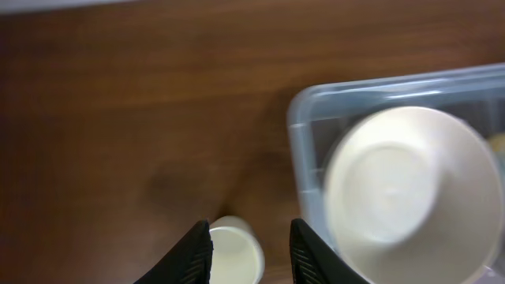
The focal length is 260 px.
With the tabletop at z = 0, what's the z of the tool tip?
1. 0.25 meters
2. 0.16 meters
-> 1
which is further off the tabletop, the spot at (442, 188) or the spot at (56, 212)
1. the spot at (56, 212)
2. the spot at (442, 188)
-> 2
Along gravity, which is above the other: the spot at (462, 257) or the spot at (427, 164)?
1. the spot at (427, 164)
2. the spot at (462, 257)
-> 2
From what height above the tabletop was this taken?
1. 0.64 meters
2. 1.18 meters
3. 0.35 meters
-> 3
